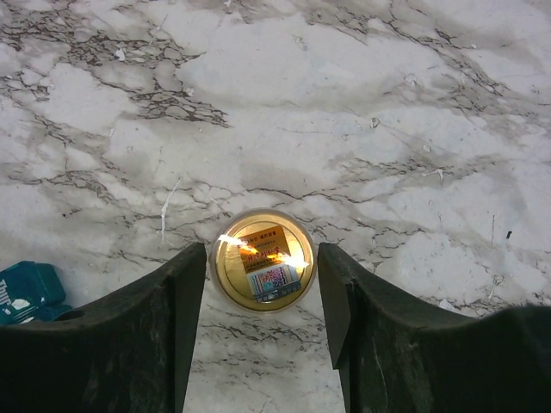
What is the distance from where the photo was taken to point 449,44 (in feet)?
0.834

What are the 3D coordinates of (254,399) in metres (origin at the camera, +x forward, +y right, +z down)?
(0.205, -0.014, 0.117)

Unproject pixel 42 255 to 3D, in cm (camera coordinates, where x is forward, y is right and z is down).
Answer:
(20.9, -14.6, 2.9)

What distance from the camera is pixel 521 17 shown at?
0.863ft

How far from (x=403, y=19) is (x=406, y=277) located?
0.630 ft

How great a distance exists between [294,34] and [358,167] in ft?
0.355

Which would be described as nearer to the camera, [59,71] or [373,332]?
[373,332]

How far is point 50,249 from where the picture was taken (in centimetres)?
21.0

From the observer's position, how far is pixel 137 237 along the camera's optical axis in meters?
0.215

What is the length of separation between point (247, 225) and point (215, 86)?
0.145 metres

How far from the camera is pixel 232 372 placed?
0.678ft

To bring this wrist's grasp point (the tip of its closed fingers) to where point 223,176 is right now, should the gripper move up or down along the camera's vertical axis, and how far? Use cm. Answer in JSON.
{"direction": "up", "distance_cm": 3.9}

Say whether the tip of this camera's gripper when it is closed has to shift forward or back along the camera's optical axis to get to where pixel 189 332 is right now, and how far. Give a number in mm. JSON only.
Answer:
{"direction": "back", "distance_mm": 30}

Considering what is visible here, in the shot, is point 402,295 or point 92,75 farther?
point 92,75

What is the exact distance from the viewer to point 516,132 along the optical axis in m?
0.247

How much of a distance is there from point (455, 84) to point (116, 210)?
255 mm

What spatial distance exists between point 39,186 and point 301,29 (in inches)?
8.24

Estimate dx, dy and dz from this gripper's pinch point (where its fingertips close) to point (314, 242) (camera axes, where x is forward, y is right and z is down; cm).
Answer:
(7.4, 3.1, 0.4)

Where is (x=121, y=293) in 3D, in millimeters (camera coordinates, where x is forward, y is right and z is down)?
(90, -41, 23)

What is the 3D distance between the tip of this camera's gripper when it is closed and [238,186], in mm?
84

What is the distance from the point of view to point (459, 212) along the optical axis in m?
0.234

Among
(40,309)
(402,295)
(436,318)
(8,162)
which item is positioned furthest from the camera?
(8,162)

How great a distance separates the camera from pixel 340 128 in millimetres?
237

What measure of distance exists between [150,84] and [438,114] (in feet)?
0.674

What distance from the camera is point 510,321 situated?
3.6cm

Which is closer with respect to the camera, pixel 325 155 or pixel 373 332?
pixel 373 332

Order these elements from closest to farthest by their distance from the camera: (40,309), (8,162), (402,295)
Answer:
1. (402,295)
2. (40,309)
3. (8,162)
